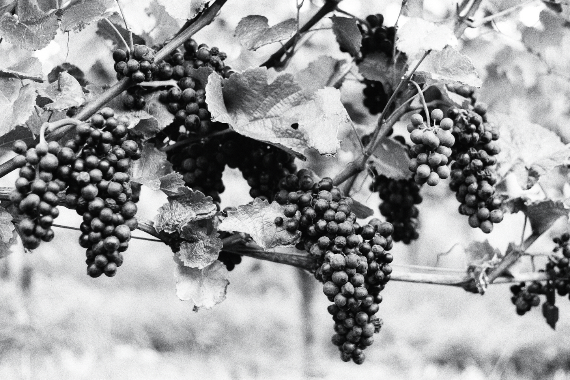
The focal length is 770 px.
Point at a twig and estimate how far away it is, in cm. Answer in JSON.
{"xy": [390, 103], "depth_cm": 70.2}
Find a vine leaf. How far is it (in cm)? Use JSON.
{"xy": [277, 111], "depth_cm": 72.1}
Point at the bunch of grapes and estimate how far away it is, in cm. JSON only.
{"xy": [340, 257], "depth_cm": 65.8}
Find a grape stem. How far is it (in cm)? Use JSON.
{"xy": [423, 102], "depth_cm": 66.7}
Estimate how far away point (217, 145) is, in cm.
75.5
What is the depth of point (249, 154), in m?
0.745
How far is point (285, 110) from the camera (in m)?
0.721
